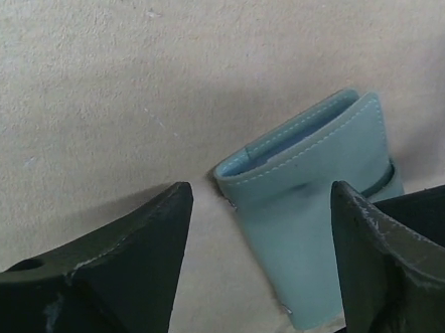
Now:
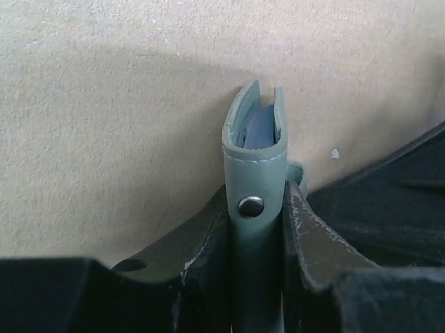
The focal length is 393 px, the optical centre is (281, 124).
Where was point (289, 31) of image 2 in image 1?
[293, 82]
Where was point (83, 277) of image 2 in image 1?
on the gripper
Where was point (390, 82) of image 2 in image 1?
[409, 105]
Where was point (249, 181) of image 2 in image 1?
moved
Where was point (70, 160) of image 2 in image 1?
hidden
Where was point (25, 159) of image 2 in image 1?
hidden
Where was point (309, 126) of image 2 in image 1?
hidden
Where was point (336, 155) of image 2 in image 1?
hidden
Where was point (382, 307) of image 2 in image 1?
on the gripper
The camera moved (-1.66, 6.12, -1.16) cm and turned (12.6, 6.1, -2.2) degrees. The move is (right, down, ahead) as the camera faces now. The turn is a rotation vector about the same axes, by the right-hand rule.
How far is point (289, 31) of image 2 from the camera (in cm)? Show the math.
Match in image 1: (293, 82)
Lens distortion: small
Without the rotation = (293, 82) rotated by (-12.6, -6.1, 2.2) degrees = (251, 169)
Parallax in y = 169 − 31 = 138 px
Pixels from centre = 169 − 124 = 45 px
Depth = (focal length × move down − pixels from centre × move ahead) ÷ parallax = (393 × 6.12 − 45 × (-1.16)) ÷ 138 = (2405.16 − (-52.2)) ÷ 138 = 2457.36 ÷ 138 = 17.8 cm
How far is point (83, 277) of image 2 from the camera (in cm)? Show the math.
Match in image 1: it moves with the camera, so can't triangulate
Depth ≈ 3.2 cm
